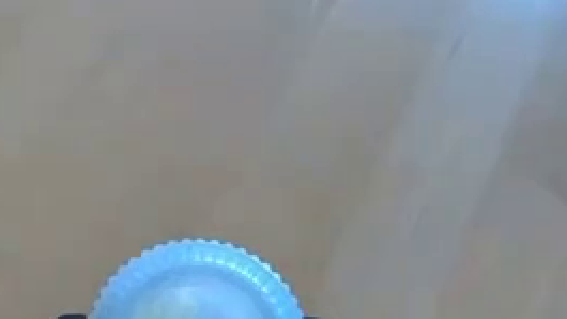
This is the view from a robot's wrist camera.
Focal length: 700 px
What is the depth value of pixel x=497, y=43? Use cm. Pixel x=497, y=43 is at a depth of 35.6 centimeters.
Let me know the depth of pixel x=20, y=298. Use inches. The range from the camera to pixel x=20, y=298 is 8.5 inches.
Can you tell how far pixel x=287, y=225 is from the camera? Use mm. Pixel x=287, y=225 appears at a camera distance of 271 millimeters.
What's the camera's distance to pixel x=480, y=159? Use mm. The z-distance from the camera to pixel x=480, y=159 is 325 millimeters.
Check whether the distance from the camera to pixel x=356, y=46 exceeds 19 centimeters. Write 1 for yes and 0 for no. 1
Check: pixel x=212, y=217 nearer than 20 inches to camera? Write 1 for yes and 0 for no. 1
